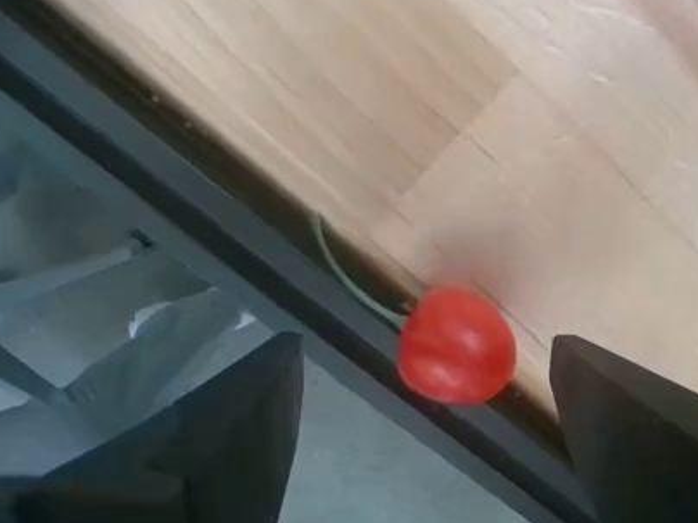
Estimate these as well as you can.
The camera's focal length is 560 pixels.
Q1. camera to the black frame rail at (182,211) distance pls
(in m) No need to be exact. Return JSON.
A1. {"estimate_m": 0.13}

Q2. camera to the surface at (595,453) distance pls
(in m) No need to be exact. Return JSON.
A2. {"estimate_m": 0.09}

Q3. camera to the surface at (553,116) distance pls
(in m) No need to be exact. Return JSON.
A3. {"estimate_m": 0.11}

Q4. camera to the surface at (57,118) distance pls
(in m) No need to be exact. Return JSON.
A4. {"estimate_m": 0.12}

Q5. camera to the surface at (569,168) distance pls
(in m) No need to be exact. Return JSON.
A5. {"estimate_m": 0.12}

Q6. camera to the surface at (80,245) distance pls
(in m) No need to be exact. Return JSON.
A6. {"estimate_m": 1.10}

